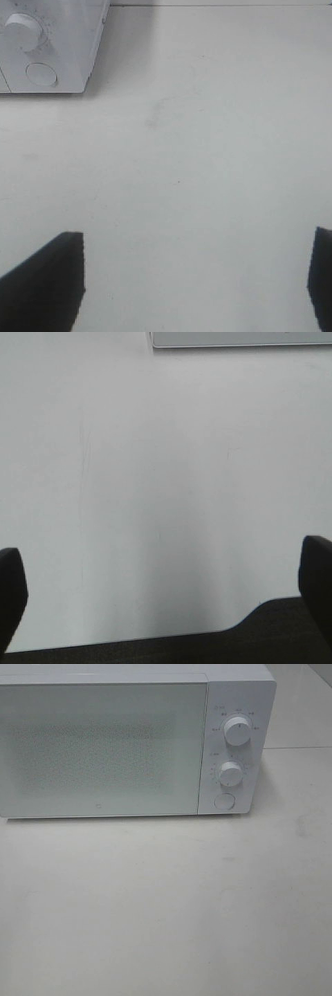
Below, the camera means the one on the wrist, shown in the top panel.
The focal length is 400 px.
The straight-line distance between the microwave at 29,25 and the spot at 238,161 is 27.0 cm.
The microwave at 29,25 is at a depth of 43.7 cm.
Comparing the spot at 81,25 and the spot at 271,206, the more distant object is the spot at 81,25.
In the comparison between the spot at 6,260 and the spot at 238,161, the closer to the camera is the spot at 6,260.
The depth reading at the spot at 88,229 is 42.0 cm.
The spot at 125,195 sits 44.4 cm from the camera.
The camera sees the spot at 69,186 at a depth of 45.5 cm.
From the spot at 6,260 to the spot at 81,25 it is 28.6 cm.
